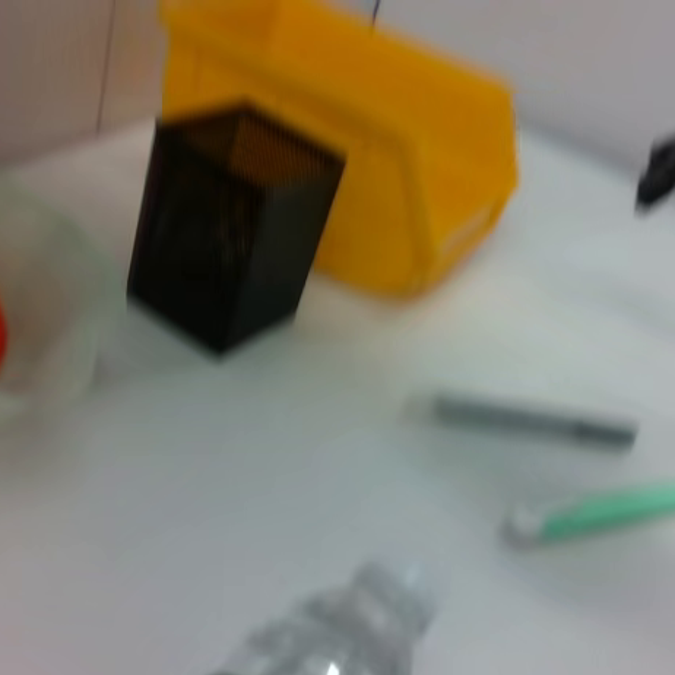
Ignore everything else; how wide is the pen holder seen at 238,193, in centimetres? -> Best guess: 9.5 centimetres.
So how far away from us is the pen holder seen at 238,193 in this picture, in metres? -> About 0.415 metres.
